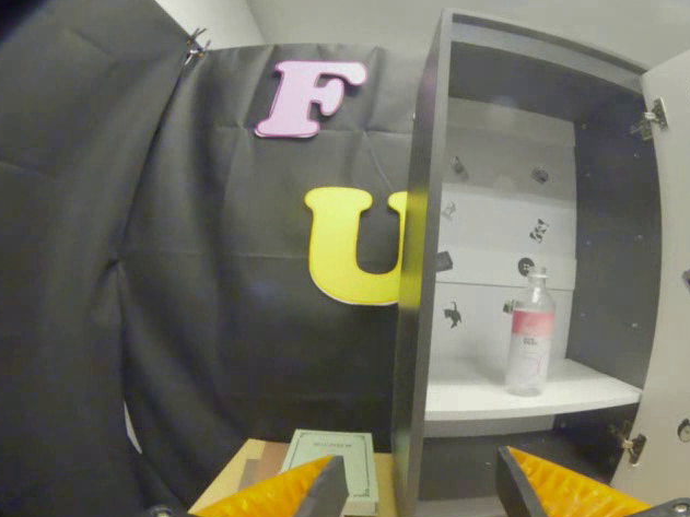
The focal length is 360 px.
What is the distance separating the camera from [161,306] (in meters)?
0.844

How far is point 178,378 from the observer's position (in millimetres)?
826

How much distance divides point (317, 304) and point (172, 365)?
1.499ft

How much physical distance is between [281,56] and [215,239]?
743mm

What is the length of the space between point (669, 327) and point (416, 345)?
37.6 cm

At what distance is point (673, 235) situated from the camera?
33.6cm

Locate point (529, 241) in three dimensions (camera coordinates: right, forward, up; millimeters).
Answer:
(384, 656, 48)

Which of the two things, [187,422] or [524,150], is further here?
[187,422]

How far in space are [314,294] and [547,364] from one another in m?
0.569

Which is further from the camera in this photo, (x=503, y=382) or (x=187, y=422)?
(x=187, y=422)

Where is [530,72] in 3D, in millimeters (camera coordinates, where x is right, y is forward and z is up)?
(295, 462, 380)

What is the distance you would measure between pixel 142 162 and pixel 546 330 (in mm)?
1112

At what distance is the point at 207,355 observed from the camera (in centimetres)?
83.3

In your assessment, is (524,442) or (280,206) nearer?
(524,442)

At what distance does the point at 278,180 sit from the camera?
89.7cm

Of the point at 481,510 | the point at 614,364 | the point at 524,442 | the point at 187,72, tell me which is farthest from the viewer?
the point at 187,72

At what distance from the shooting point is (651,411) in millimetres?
312

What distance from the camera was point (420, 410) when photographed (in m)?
0.363

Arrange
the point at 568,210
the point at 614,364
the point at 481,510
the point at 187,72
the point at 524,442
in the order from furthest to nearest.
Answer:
the point at 187,72, the point at 568,210, the point at 524,442, the point at 614,364, the point at 481,510

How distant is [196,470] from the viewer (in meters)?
0.801

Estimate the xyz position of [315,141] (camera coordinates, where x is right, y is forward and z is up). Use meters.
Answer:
(-0.094, 0.921, 0.367)

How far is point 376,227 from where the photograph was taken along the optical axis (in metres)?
0.866

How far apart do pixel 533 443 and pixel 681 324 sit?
0.441 meters
